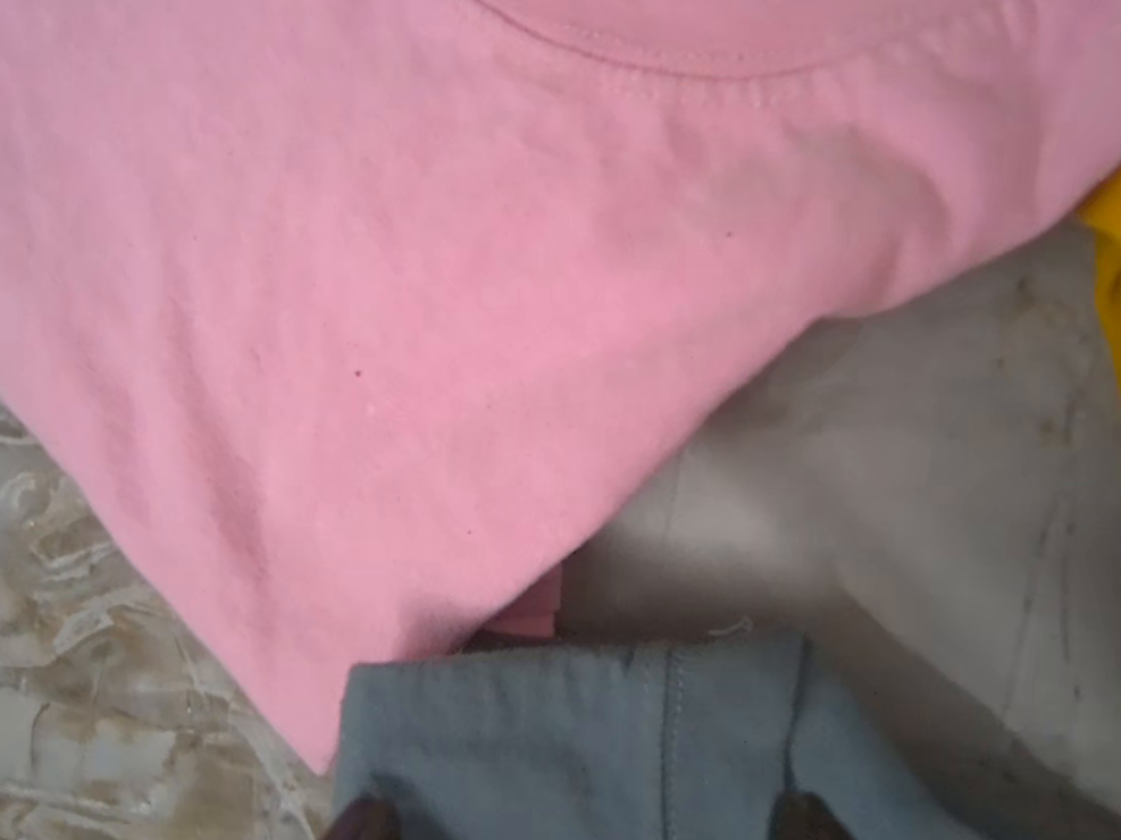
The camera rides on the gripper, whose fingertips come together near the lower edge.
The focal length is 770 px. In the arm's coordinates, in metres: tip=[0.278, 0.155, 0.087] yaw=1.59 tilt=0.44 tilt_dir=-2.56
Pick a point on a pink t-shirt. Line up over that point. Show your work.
Pink t-shirt: at (373, 89)
Spot straight below the gripper: (656, 665)
Error right in the image ~ -0.059 m
Error up in the image ~ 0.102 m
Image right, in the arm's axes = (cos(yaw), sin(yaw)) = (cos(1.59), sin(1.59)) = (-0.019, 1.000)
Image up, in the arm's axes = (-sin(yaw), cos(yaw)) = (-1.000, -0.019)
Move = error right * image right + error up * image up = -0.059 * (-0.019, 1.000) + 0.102 * (-1.000, -0.019) = (-0.101, -0.061) m
Goal = tip + move = (0.278, 0.155) + (-0.101, -0.061) = (0.177, 0.094) m
Distance to move = sqrt((-0.101)**2 + (-0.061)**2) = 0.118 m
Already lined up (within 0.02 m)? 0.118 >= 0.02, so no
